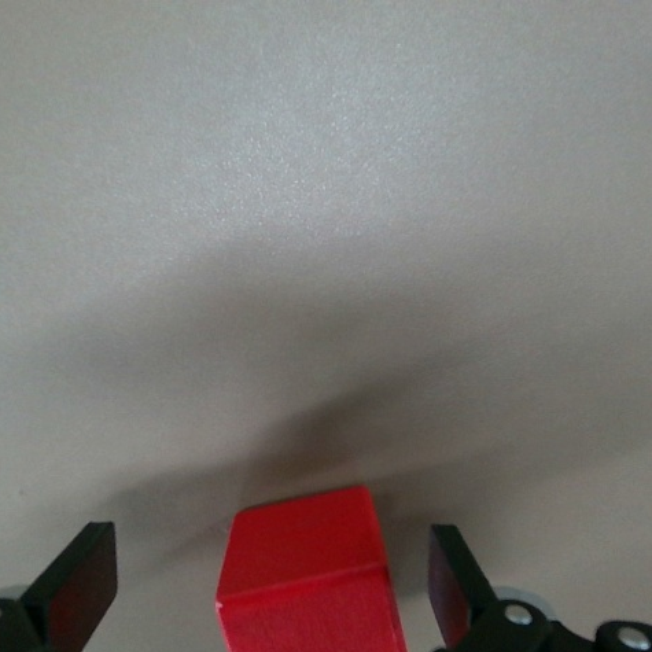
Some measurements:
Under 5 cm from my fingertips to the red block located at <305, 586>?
yes
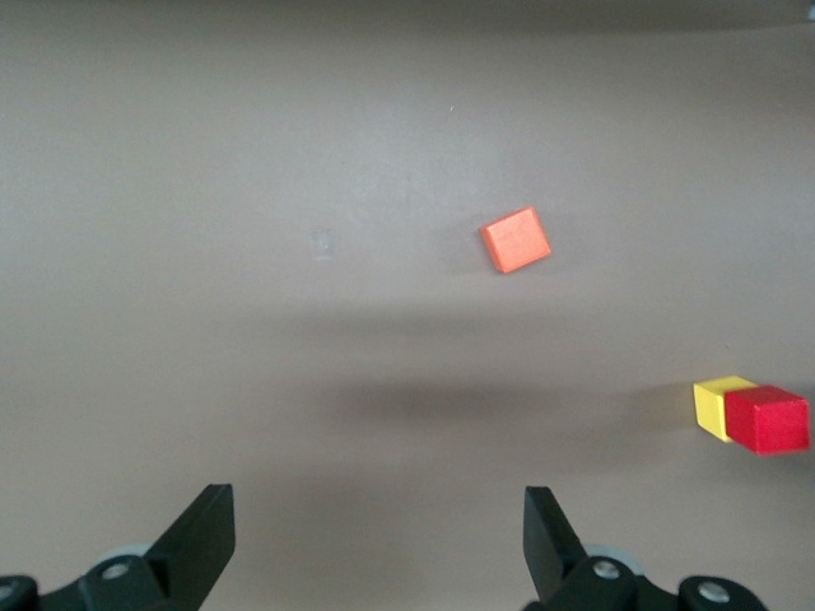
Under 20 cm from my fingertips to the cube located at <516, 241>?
no
